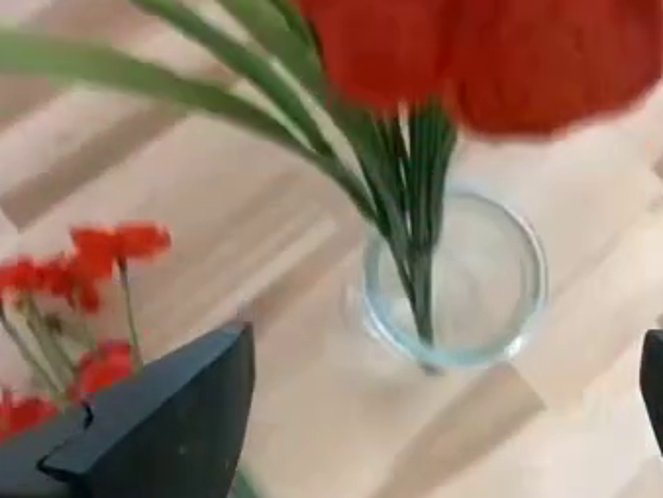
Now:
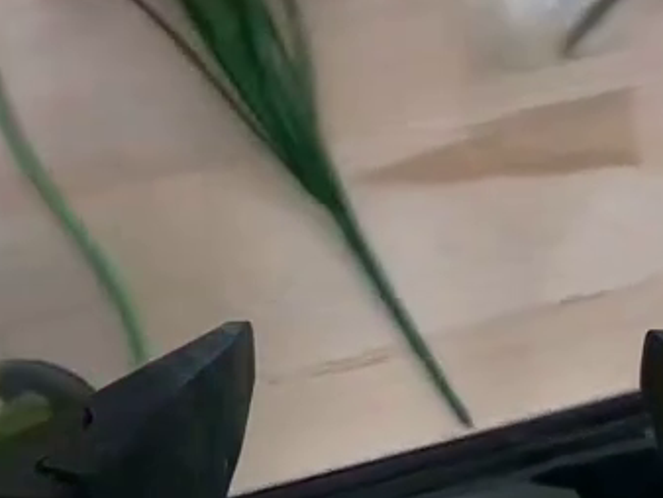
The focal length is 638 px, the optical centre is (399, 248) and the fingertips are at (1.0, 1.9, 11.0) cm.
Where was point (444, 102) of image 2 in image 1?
[366, 450]
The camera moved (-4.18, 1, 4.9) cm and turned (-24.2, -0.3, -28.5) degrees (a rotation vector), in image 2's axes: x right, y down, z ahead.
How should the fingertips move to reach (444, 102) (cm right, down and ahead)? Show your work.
Same point in image 1: (366, 450)
Lens distortion: small
Without the rotation = (366, 450) rotated by (24.2, 0.3, 28.5) degrees = (346, 147)
Disparity in x = 346 - 444 = -98 px
Pixels from centre = 346 - 399 = -53 px
Depth = (focal length * move right - pixels from centre * move ahead) / disparity = (638 * (-4.18) - (-53) * 4.9) / (-98) = (-2666.84 - (-259.7)) / (-98) = -2407.14 / (-98) = 24.6 cm
Right of the camera = (x - centre x) * depth / focal length = (444 - 399) * 24.6 / 638 = 1.7 cm
Down from the camera = (y - centre y) * depth / focal length = (102 - 248) * 24.6 / 638 = -5.6 cm
From the fingertips = (right, down, depth) - fingertips = (1.7, -5.6, 24.6) - (1.0, 1.9, 11.0) = (0.7, -7.5, 13.6) cm
If I closed now, would that point be between the fingertips? no
